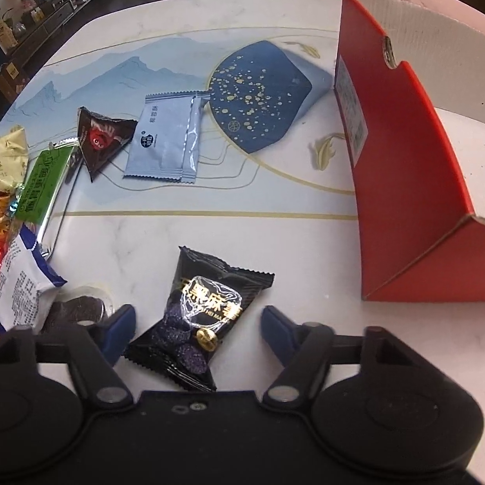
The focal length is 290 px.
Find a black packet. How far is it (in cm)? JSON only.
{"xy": [210, 293], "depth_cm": 15.0}
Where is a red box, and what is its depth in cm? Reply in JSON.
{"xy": [435, 236], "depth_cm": 8.1}
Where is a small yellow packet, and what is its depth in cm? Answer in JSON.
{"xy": [1, 171], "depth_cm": 22.3}
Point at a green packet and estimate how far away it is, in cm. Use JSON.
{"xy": [49, 185], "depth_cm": 21.7}
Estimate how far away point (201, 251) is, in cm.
19.2
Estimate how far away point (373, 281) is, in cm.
14.5
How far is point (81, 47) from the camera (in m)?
0.376
